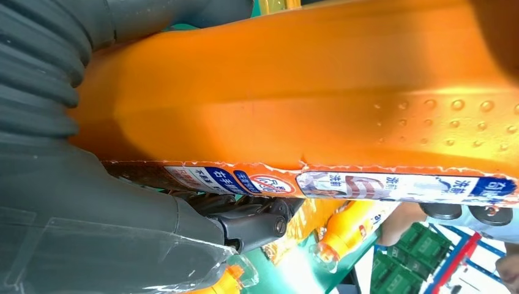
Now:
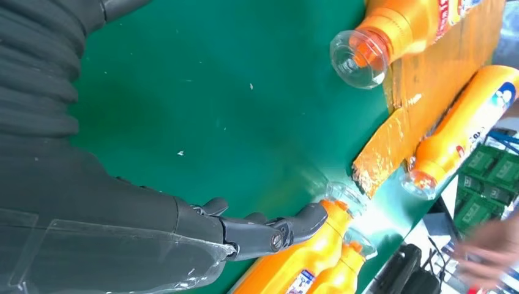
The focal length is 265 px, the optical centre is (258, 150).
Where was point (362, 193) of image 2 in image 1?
[267, 259]
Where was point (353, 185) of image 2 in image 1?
[257, 251]
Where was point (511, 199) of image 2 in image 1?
[429, 273]
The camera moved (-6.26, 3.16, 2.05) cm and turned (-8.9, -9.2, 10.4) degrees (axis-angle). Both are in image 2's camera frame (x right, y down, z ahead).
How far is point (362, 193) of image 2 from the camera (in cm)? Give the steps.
In image 1: (267, 259)
Lens distortion: small
Without the rotation = (267, 259) rotated by (8.9, 9.2, -10.4) degrees = (324, 208)
Disparity in x = 324 - 362 = -38 px
Pixels from centre = 324 - 258 = 66 px
Depth = (focal length × move right - pixels from centre × move ahead) / disparity = (265 × (-6.26) - 66 × 2.05) / (-38) = (-1658.9 - 135.3) / (-38) = -1794.2 / (-38) = 47.2 cm
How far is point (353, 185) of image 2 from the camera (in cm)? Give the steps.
In image 1: (257, 251)
Lens distortion: small
Without the rotation = (257, 251) rotated by (8.9, 9.2, -10.4) degrees = (313, 202)
Disparity in x = 313 - 353 = -40 px
Pixels from centre = 313 - 258 = 55 px
Depth = (focal length × move right - pixels from centre × move ahead) / disparity = (265 × (-6.26) - 55 × 2.05) / (-40) = (-1658.9 - 112.75) / (-40) = -1771.65 / (-40) = 44.3 cm
